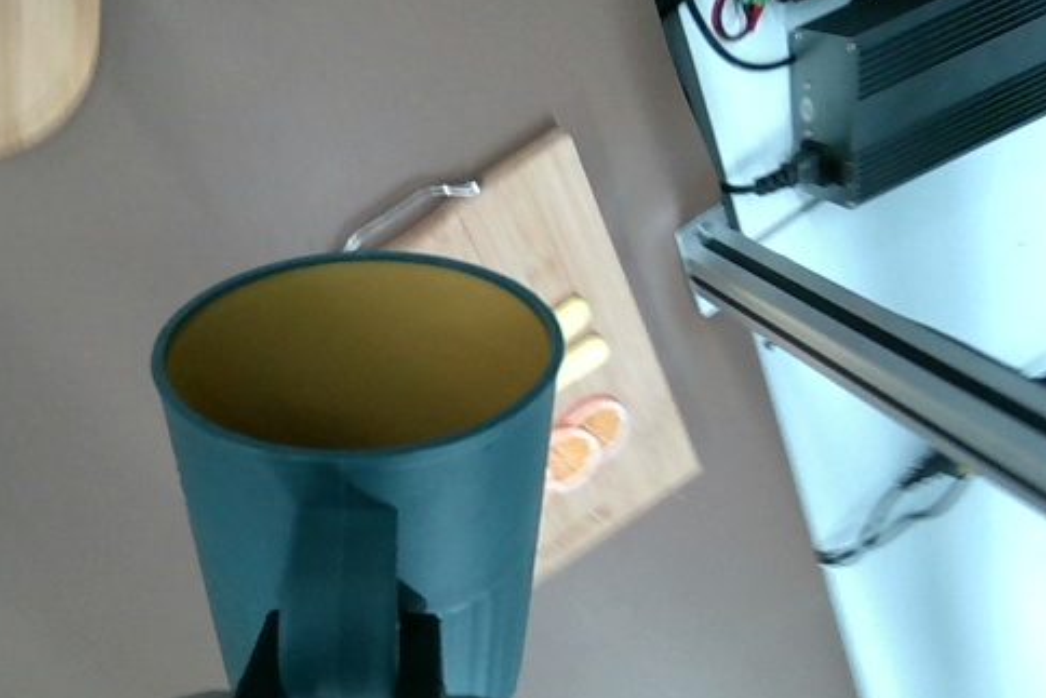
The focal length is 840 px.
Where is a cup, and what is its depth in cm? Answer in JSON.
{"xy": [359, 400], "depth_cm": 19.7}
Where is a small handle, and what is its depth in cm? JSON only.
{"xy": [407, 210], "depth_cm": 50.9}
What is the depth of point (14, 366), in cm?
47.7
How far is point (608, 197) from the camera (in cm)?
55.6
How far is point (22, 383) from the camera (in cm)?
48.4
